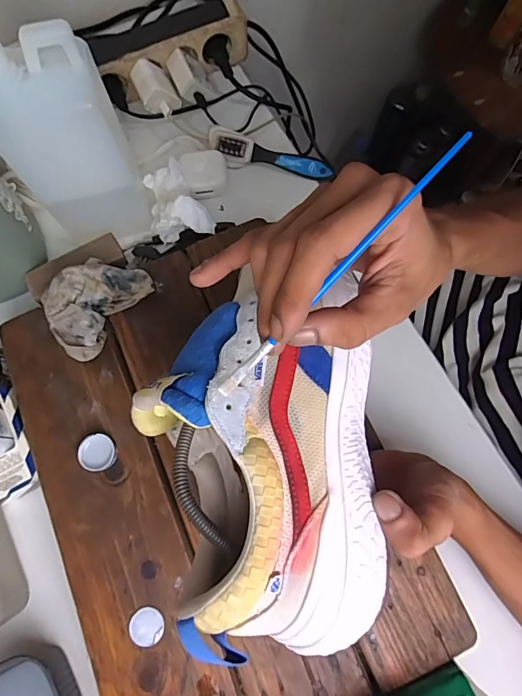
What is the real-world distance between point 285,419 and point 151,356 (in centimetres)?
18.1

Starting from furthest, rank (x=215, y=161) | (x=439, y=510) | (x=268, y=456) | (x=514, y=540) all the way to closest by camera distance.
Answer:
(x=215, y=161) > (x=514, y=540) > (x=439, y=510) > (x=268, y=456)

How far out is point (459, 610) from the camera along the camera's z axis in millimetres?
337

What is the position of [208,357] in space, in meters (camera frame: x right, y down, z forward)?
(-0.032, 0.006, 0.260)

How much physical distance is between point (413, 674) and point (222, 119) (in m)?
0.60

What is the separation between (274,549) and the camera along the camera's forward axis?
0.22 meters

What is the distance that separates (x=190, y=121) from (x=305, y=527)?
479mm

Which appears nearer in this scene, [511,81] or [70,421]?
[70,421]

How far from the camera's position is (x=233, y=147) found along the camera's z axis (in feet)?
1.54

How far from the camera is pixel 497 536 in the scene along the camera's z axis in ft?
1.03

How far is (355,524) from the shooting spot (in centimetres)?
24.0

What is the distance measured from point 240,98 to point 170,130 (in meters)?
0.10

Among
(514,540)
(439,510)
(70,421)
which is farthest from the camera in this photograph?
(70,421)

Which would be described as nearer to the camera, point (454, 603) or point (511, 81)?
point (454, 603)

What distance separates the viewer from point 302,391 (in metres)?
0.26

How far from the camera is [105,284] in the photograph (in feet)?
1.24

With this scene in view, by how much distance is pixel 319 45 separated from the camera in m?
0.86

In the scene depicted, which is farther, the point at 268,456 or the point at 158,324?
the point at 158,324

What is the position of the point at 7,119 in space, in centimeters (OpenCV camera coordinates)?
(-18.7, -16.8, 31.0)

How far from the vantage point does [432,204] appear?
3.821 ft

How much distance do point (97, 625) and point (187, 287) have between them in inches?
11.65

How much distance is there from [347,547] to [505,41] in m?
0.91

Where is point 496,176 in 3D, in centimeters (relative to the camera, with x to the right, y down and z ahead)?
(60.9, -44.2, 108.8)
